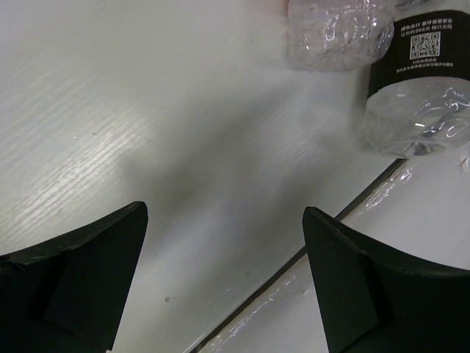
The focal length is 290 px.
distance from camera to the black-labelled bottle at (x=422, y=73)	16 cm
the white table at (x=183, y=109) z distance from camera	20 cm
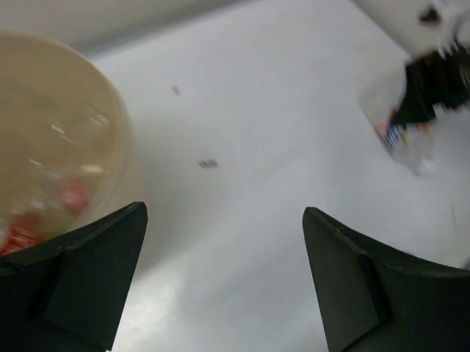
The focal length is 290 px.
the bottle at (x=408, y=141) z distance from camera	53 cm
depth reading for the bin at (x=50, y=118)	35 cm
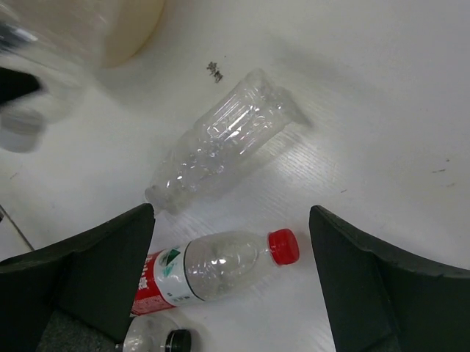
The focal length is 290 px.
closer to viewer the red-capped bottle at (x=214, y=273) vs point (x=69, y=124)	the red-capped bottle at (x=214, y=273)
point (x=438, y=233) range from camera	24 cm
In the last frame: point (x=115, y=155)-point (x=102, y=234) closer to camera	point (x=102, y=234)
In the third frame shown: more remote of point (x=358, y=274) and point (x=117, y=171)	point (x=117, y=171)
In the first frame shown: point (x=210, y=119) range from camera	20 cm
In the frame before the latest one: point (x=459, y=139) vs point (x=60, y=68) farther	point (x=459, y=139)
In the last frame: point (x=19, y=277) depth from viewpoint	6 cm
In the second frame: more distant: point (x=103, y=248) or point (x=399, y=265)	point (x=103, y=248)
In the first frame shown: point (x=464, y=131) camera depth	17 cm
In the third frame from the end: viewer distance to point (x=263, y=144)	21 cm
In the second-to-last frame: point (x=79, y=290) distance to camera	9 cm
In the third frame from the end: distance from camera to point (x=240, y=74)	20 cm
